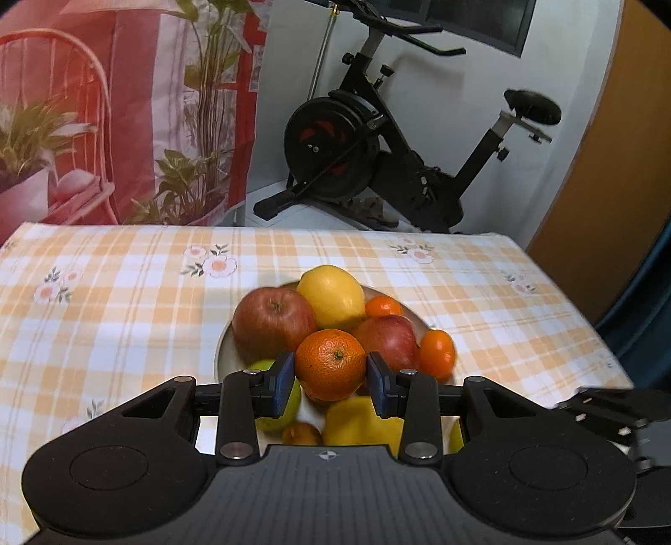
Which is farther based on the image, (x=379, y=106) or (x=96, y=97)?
(x=379, y=106)

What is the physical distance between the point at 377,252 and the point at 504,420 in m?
0.36

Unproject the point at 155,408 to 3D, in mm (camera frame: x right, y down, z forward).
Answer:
(-51, 37, 77)

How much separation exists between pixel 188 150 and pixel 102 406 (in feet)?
2.17

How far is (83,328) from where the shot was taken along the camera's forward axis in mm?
228

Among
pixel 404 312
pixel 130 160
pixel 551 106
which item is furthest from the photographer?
pixel 551 106

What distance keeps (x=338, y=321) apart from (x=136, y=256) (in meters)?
0.25

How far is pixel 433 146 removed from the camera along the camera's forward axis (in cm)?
124.9

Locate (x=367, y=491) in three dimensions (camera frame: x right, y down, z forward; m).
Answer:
(0.007, 0.039, 0.049)

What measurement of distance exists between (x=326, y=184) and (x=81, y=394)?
1292mm

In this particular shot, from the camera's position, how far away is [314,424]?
0.712ft

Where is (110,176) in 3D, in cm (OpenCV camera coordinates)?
(-43.5, -21.6, 48.8)

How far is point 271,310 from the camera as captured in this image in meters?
0.22

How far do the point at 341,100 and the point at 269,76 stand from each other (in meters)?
0.34

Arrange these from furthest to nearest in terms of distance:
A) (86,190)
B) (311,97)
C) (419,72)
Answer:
(311,97)
(419,72)
(86,190)

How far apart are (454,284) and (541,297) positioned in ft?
0.58

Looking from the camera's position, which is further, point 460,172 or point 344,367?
point 460,172

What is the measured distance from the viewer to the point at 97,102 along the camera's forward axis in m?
0.37

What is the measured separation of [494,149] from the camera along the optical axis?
887 mm

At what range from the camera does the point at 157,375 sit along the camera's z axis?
22.0 cm

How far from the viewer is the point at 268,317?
217mm

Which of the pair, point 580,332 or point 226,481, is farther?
point 580,332

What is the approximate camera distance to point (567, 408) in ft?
0.49
